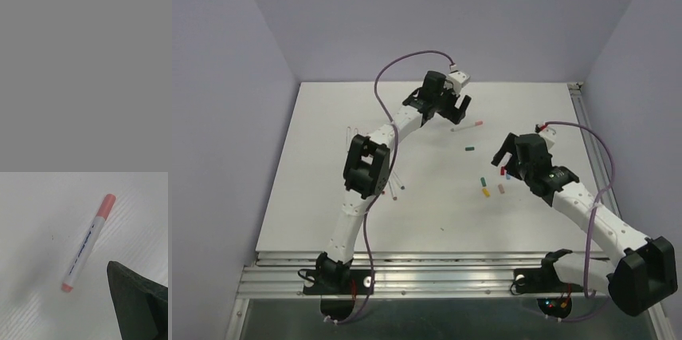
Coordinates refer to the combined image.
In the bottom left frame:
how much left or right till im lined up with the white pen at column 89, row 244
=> 40 millimeters to the right.
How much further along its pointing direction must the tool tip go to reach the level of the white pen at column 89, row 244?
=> 64 millimeters.
